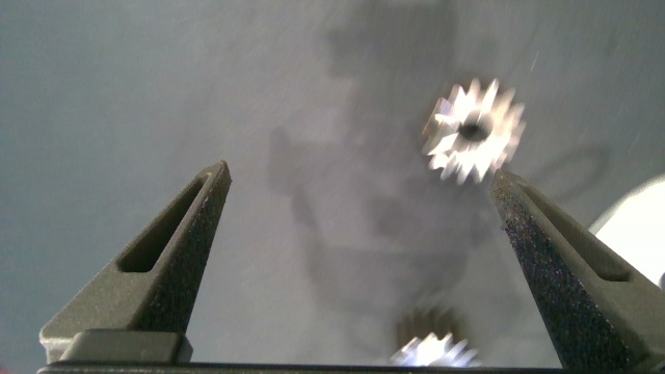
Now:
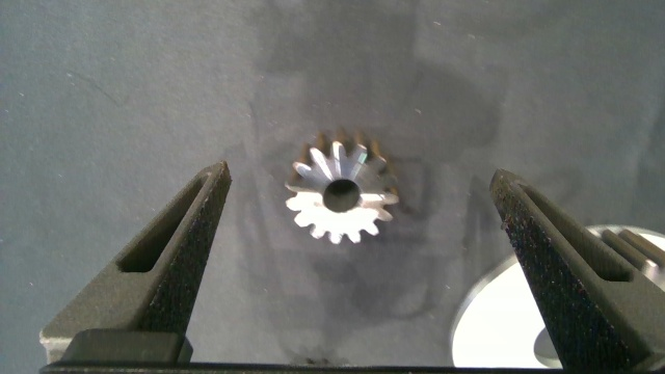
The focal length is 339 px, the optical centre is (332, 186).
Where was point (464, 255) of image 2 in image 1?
[576, 196]
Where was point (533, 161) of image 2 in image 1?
[649, 97]
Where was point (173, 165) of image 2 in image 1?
[315, 124]
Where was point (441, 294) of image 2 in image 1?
hidden
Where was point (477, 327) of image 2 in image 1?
hidden
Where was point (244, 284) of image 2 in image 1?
[368, 229]
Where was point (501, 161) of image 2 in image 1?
[614, 100]
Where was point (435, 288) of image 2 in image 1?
hidden
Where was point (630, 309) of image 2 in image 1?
on the gripper
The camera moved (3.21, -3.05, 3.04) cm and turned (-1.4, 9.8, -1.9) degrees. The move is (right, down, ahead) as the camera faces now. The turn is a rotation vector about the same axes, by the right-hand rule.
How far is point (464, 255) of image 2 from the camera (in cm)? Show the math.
Same point in image 1: (576, 196)
Lens distortion: small
With the camera's turn undone = (576, 196) rotated by (1.4, -9.8, 1.9) degrees = (497, 194)
Shift in y = 194 - 255 = -61 px
Pixels from centre = 194 - 186 = 8 px
Depth = (focal length × move down - pixels from centre × move ahead) / shift = (339 × (-3.05) - 8 × 3.04) / (-61) = (-1033.95 - 24.32) / (-61) = -1058.27 / (-61) = 17.3 cm
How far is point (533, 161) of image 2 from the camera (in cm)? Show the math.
Same point in image 1: (649, 97)
Lens distortion: small
With the camera's turn undone = (649, 97) rotated by (1.4, -9.8, 1.9) degrees = (558, 108)
Shift in y = 108 - 161 = -53 px
Pixels from centre = 108 - 186 = -78 px
Depth = (focal length × move down - pixels from centre × move ahead) / shift = (339 × (-3.05) - (-78) × 3.04) / (-53) = (-1033.95 - (-237.12)) / (-53) = -796.83 / (-53) = 15.0 cm
